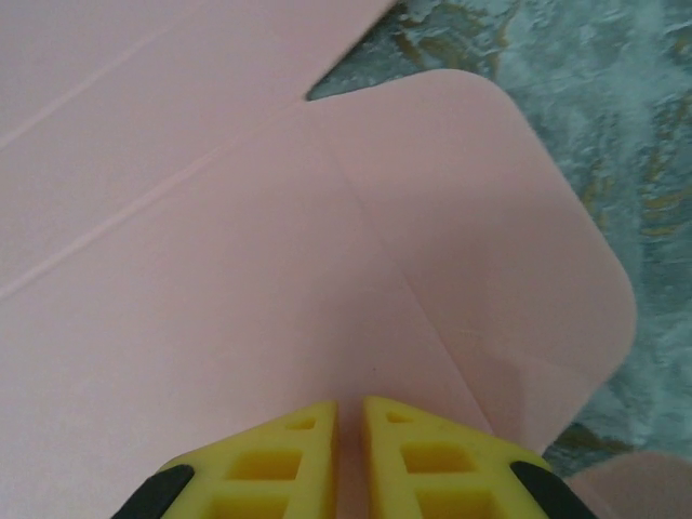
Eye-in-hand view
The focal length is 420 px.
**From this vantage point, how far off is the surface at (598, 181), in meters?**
0.091

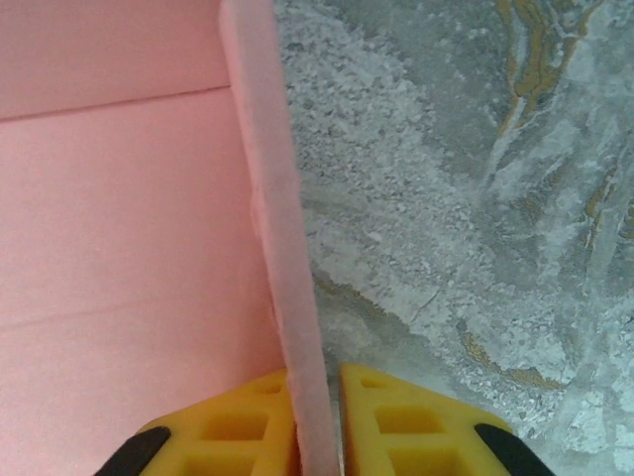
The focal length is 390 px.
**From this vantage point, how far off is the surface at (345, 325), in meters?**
0.096

